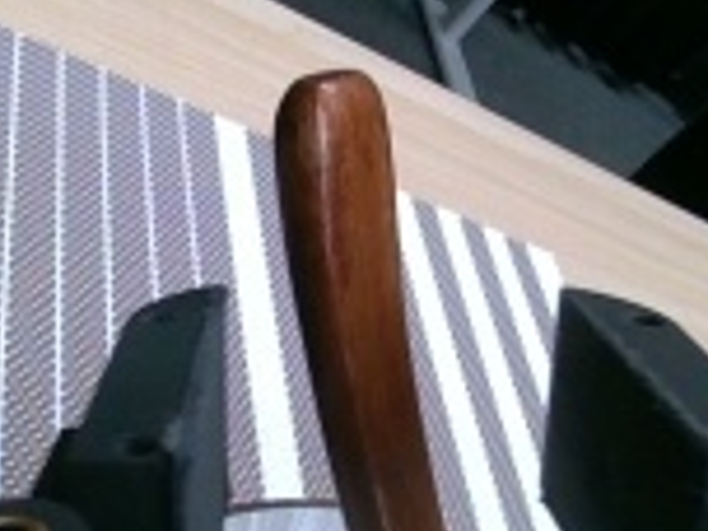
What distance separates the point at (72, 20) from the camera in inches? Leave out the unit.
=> 11.8
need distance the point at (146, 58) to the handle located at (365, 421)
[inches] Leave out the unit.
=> 9.7
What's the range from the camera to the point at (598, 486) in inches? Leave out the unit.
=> 3.6
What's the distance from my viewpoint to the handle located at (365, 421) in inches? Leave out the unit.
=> 3.5
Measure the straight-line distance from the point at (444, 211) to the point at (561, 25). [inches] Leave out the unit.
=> 96.9
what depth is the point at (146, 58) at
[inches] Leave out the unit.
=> 12.3
